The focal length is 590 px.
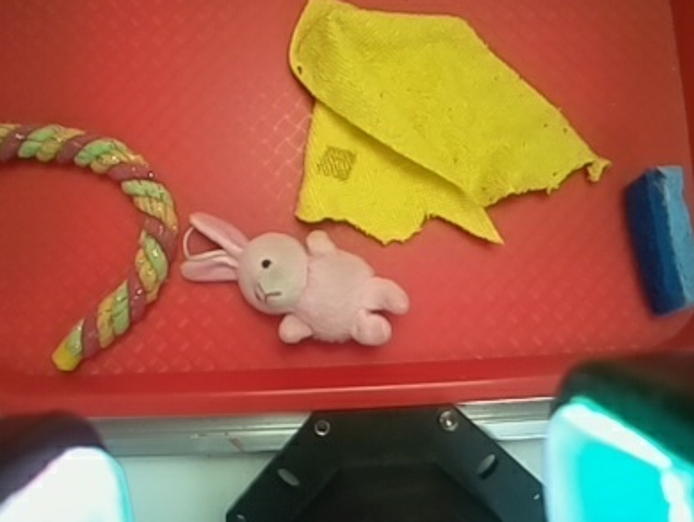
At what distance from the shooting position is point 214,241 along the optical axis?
0.276 meters

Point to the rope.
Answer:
(32, 141)

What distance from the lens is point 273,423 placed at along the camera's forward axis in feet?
0.931

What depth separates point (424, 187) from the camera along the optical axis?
285 millimetres

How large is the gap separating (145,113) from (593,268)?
0.237 metres

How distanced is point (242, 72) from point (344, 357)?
0.150m

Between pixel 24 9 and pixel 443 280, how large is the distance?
25.6 cm

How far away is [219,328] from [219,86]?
0.120 m

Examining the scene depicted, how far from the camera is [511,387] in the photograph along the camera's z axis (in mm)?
273

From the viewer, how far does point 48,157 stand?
27.6 cm

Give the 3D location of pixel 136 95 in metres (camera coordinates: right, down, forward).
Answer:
(-0.106, -0.083, 0.289)

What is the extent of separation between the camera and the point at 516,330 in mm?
288

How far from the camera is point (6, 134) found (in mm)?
270

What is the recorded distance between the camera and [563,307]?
28.9 centimetres

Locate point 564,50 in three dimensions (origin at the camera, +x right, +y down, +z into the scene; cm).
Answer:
(11.2, -10.8, 29.5)
